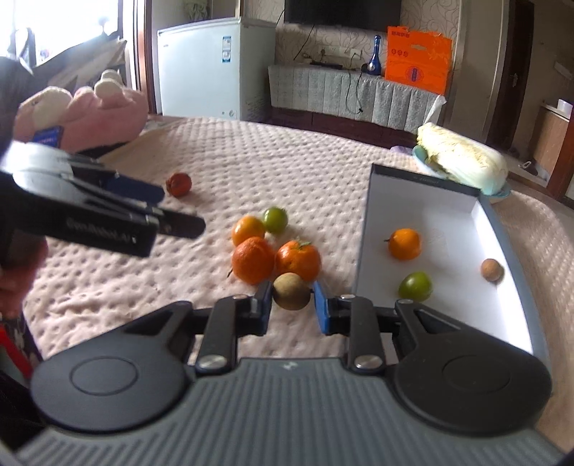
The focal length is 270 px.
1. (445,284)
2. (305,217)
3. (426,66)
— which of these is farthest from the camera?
(426,66)

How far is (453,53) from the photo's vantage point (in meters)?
1.372

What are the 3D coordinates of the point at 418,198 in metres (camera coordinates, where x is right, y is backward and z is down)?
(0.176, -0.339, -0.031)

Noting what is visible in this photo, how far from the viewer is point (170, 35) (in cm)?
150.9

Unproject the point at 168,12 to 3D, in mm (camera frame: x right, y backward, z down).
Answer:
(-1084, -1608, -1836)

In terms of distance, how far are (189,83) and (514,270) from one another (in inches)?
83.22

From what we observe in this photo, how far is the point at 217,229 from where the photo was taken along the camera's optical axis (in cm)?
28.1

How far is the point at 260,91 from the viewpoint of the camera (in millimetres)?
1855

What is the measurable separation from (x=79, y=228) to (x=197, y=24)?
1981mm

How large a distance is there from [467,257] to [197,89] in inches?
78.42

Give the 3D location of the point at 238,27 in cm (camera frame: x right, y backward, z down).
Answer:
(-34.1, -135.2, -123.7)

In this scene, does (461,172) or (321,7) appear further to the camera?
(321,7)

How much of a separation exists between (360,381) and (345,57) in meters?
2.192

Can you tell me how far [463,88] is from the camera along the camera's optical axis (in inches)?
58.02

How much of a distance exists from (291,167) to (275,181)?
0.053 metres

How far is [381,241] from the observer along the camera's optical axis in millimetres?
272

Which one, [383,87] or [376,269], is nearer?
[376,269]

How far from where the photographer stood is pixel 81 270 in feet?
0.690

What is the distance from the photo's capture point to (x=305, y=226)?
0.961ft

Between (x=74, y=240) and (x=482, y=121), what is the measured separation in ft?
7.392

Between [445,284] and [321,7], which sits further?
[321,7]

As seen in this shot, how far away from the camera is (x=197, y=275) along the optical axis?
228mm

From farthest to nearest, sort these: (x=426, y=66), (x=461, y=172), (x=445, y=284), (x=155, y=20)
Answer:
(x=155, y=20) > (x=426, y=66) > (x=461, y=172) > (x=445, y=284)
